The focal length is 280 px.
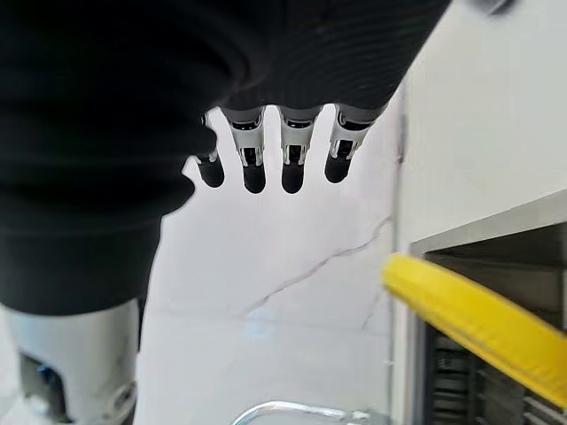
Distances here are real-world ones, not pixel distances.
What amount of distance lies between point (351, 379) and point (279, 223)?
348 millimetres

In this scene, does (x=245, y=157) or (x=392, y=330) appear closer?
(x=245, y=157)

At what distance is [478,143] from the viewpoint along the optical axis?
1.006 feet

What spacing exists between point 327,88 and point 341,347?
58.5 cm

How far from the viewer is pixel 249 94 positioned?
0.081m

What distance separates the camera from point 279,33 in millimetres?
56

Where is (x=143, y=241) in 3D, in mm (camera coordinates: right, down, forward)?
(-27, 3, 61)

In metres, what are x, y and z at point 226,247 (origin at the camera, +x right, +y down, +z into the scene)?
(-0.097, 0.050, 0.636)

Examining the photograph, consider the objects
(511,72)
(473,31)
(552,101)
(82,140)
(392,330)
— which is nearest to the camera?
(82,140)

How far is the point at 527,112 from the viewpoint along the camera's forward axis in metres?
0.233

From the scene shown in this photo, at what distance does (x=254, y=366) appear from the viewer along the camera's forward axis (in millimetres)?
588

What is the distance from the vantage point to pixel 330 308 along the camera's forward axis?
583 millimetres

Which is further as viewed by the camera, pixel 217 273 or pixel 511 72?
pixel 217 273

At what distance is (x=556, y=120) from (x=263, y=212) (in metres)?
0.491

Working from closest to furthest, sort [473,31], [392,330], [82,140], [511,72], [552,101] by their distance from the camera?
[82,140] < [552,101] < [511,72] < [473,31] < [392,330]

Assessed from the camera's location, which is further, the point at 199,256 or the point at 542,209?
the point at 199,256

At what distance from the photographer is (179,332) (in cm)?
62.0

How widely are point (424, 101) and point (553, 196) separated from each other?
13.99 inches

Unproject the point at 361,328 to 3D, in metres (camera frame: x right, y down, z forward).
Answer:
(0.187, 0.209, 0.569)

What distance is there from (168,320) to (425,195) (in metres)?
0.571

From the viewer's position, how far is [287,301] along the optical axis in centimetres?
59.8

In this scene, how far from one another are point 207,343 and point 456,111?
1.989 ft

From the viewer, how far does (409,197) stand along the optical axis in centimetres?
53.1
